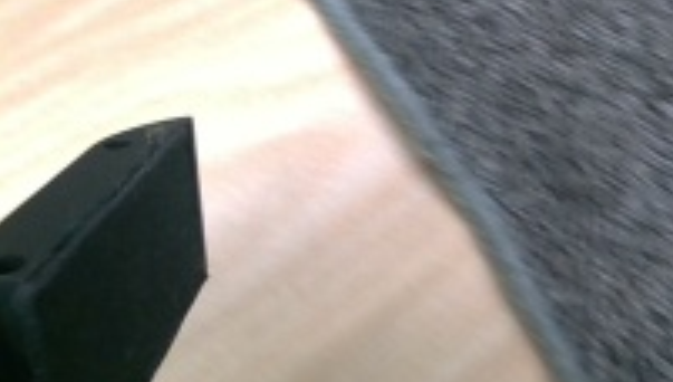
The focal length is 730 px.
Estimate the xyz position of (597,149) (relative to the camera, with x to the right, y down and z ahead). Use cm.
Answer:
(5.3, -0.8, 14.1)

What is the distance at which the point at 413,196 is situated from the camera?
142 mm

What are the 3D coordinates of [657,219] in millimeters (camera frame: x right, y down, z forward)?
(62, 6, 135)

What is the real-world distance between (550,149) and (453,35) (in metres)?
0.03

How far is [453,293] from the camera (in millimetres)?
134

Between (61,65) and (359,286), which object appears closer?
(359,286)

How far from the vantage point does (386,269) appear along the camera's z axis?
0.449ft

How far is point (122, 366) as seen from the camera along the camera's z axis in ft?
0.27

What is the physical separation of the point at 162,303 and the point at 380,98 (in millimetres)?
74

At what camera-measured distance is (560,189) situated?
0.455 feet

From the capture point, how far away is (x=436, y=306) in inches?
5.26

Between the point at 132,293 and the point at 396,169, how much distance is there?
0.07 metres

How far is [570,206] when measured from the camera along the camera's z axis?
0.14m

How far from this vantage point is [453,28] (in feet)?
0.51

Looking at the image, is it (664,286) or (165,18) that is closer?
(664,286)

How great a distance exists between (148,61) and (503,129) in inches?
2.97

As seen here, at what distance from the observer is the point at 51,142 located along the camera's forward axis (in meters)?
0.15

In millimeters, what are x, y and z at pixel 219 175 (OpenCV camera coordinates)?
(-22, -3, 146)

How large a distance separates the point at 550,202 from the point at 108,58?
0.10 metres

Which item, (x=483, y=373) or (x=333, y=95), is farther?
(x=333, y=95)
